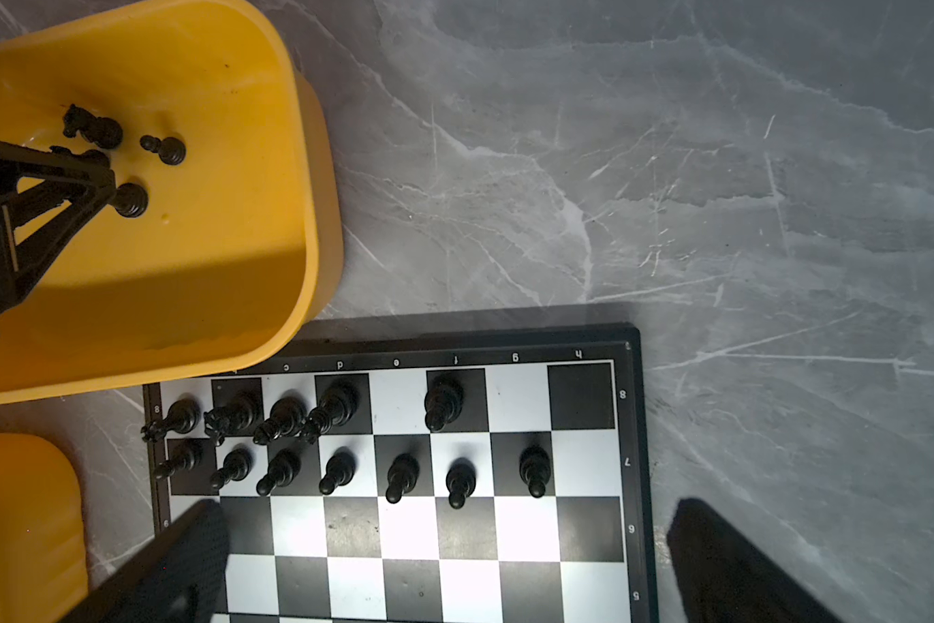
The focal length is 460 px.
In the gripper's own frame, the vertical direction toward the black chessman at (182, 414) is down.
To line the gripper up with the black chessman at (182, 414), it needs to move 146 mm left.
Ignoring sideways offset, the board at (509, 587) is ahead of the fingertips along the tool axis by 81 mm.
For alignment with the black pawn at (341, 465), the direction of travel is left.
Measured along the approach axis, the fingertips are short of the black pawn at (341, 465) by 113 mm.
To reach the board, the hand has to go right.
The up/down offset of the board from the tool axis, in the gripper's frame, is 164 mm down.
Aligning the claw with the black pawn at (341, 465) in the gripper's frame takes 54 mm left and 115 mm down.
